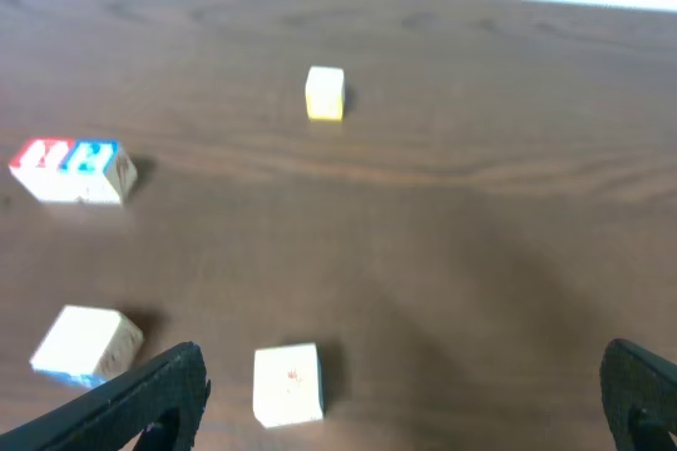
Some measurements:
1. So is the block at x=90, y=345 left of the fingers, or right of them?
left
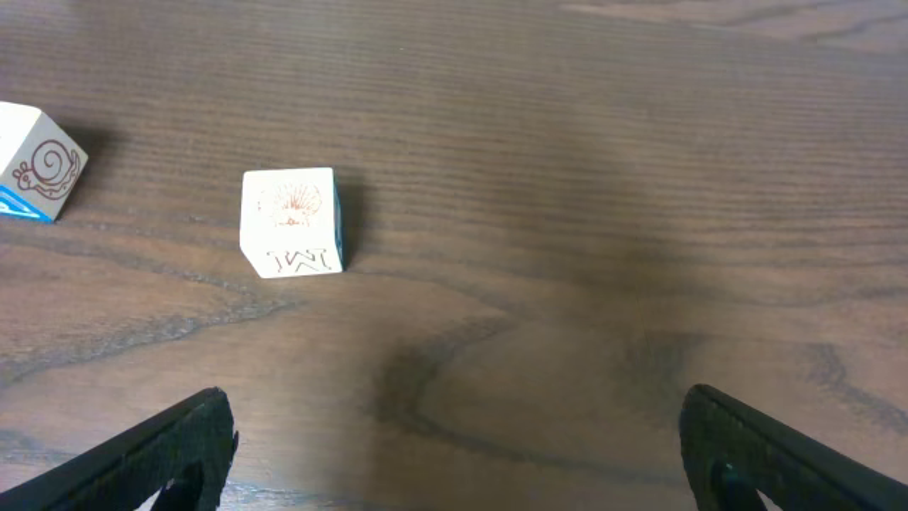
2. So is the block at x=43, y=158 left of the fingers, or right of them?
left
